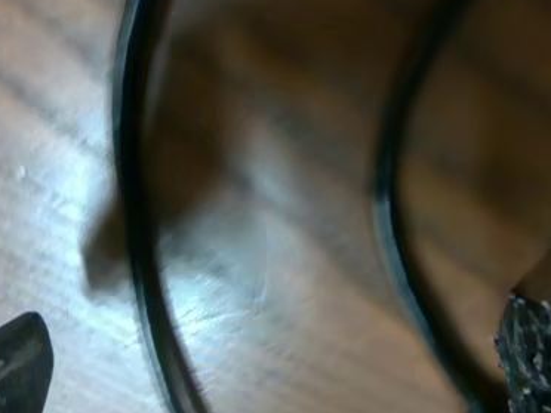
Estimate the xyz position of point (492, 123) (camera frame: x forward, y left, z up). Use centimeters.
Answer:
(8.2, -3.7, 1.4)

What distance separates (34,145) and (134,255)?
0.03 meters

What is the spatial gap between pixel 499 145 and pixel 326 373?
0.06 m

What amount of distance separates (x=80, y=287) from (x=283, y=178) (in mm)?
55

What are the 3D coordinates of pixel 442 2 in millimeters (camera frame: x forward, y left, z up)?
(74, -26, 32)

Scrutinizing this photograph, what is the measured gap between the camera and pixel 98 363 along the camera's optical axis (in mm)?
120

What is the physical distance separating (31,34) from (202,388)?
8.7cm

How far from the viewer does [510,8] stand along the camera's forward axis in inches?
2.88

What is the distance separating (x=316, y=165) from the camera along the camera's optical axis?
0.290ft

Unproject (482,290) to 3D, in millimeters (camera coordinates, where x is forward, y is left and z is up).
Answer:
(97, -41, -17)

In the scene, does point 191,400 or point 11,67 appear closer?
point 11,67

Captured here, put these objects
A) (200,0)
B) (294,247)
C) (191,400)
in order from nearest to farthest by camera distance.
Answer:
(200,0)
(294,247)
(191,400)

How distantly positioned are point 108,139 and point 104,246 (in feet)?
0.08

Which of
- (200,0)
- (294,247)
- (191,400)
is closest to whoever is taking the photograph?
(200,0)

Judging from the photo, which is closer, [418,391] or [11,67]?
[11,67]

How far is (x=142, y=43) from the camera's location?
0.268 ft

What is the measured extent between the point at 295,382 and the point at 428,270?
43mm

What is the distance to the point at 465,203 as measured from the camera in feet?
0.29

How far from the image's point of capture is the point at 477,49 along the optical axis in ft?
0.25

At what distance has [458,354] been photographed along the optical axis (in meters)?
0.11

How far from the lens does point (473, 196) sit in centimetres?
8.8

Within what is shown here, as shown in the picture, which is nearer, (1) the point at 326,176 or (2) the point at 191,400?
(1) the point at 326,176

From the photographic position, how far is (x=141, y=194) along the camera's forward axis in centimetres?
9.6
